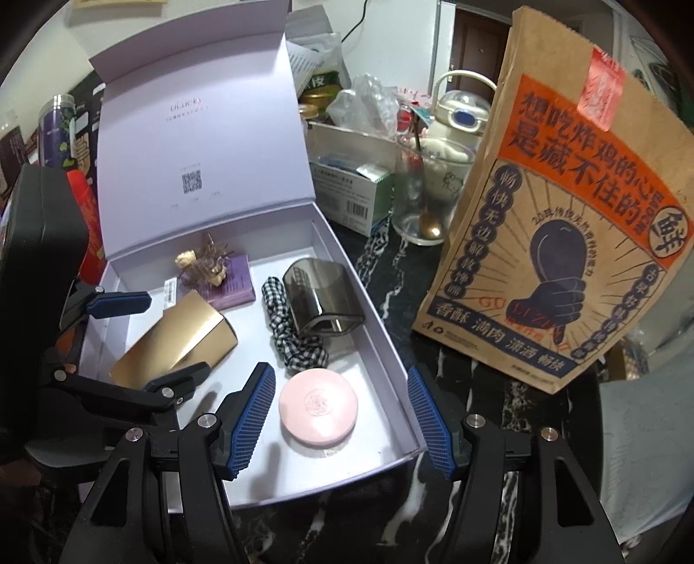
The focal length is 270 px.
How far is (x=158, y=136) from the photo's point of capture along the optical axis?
0.178 metres

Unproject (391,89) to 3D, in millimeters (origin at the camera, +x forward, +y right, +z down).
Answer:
(533, 129, -537)

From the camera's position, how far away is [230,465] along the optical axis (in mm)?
61

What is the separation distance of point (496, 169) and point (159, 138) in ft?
0.912

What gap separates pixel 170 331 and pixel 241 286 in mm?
76

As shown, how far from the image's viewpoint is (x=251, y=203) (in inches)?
8.74

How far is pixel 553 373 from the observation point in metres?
0.161

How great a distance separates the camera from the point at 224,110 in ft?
0.631

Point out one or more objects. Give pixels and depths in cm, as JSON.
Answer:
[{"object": "paper bag", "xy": [560, 225], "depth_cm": 10.2}, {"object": "desk", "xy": [391, 260], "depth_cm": 27.5}, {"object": "pink compact", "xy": [319, 405], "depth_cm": 15.5}]

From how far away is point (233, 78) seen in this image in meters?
0.185

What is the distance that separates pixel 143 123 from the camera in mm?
169

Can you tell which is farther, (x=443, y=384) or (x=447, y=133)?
(x=447, y=133)

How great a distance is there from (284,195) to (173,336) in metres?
0.154

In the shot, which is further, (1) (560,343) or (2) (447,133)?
(2) (447,133)

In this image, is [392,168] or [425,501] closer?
[425,501]

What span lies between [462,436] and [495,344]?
0.131m

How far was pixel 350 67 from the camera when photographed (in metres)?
0.604

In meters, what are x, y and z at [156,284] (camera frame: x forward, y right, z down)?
(0.230, -0.194, -0.012)
